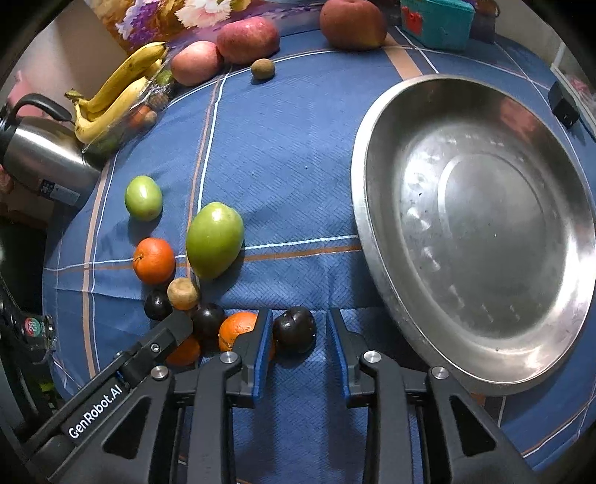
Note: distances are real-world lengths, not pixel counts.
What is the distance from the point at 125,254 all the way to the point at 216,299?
13.8 centimetres

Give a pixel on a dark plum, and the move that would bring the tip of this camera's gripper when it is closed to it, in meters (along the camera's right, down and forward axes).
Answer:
(294, 329), offset (-0.003, 0.005, -0.006)

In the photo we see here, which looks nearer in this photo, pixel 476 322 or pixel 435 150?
pixel 476 322

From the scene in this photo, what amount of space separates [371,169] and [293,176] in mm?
60

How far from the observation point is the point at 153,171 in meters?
0.208

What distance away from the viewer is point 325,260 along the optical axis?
0.141 meters

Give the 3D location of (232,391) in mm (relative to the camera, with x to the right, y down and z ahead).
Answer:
(-21, 44, 63)

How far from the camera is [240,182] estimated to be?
0.559ft

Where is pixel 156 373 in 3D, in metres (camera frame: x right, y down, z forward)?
(-0.050, 0.042, 0.062)

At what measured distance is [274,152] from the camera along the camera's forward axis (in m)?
0.166

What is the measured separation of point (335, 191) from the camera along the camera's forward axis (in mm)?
147

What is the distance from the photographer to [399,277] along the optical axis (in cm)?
11.0

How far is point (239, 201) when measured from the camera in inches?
6.57

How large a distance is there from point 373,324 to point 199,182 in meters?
0.178

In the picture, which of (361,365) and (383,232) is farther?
(383,232)

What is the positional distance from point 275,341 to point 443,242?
123 mm

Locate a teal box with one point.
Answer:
(436, 22)

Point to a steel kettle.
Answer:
[37, 156]

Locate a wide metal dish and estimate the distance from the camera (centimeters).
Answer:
(372, 185), 11.7 centimeters

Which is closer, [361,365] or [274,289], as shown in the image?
[361,365]

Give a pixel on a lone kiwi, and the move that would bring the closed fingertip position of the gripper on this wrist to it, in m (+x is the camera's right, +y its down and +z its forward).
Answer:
(262, 69), offset (-0.036, -0.228, 0.045)

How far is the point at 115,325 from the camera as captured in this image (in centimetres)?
18.7
